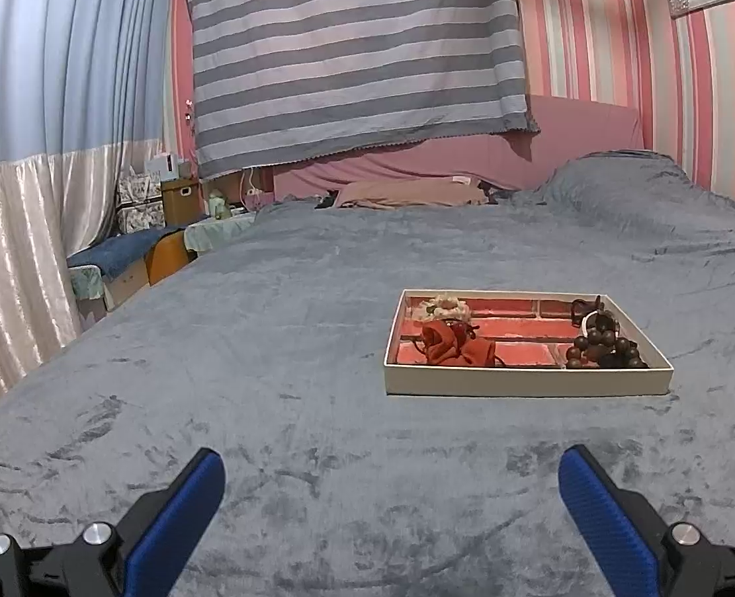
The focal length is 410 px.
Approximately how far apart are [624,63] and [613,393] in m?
2.298

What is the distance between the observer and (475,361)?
41.4 centimetres

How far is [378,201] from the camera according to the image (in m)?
1.706

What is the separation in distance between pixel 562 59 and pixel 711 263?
1713 mm

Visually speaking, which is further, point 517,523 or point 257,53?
point 257,53

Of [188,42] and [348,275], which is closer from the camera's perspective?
[348,275]

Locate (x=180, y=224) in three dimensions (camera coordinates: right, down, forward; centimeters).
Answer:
(-104.4, -42.6, 209.5)

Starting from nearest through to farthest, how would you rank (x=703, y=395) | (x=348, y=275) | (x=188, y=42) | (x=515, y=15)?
(x=703, y=395)
(x=348, y=275)
(x=515, y=15)
(x=188, y=42)

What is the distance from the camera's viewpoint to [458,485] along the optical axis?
289 millimetres

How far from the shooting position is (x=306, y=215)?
1.582 meters

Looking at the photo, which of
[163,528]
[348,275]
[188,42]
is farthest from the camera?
[188,42]

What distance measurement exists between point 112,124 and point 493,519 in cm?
231.3

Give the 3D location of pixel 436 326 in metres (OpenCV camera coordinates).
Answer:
(0.076, 0.030, 0.444)

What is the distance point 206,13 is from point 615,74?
2.298 m

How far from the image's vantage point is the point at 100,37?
56.32 inches

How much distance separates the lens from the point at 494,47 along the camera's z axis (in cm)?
165.6

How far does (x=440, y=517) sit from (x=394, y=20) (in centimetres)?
210.3

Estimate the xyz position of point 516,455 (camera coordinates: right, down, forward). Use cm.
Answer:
(12.8, 13.4, 31.6)

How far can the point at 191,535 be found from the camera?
7.5 cm

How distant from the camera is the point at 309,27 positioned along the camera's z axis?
5.707 feet

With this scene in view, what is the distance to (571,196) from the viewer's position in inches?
58.35

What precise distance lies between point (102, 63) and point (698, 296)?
250.5 cm
